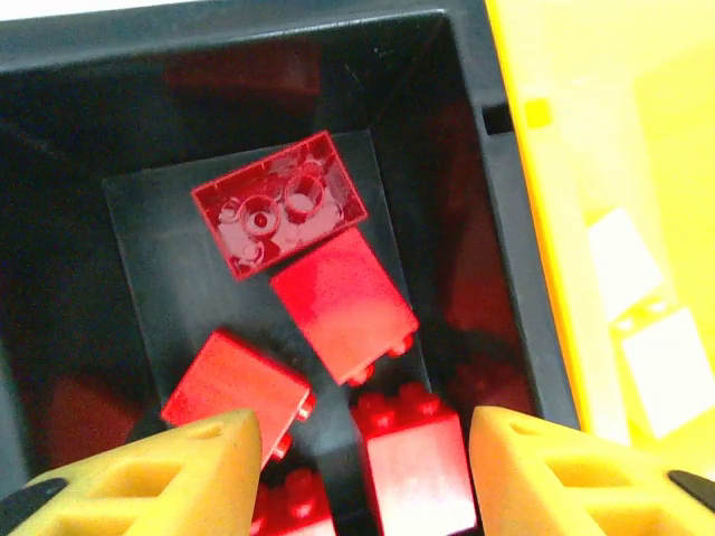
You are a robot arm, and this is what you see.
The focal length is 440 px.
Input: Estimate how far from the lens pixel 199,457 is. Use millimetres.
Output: 70 mm
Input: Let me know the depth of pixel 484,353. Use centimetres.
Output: 12.1 cm
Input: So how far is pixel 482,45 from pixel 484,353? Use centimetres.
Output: 7.7 cm
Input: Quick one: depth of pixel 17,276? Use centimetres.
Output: 8.9 cm
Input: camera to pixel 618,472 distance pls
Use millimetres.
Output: 66 mm
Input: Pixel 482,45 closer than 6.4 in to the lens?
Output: Yes
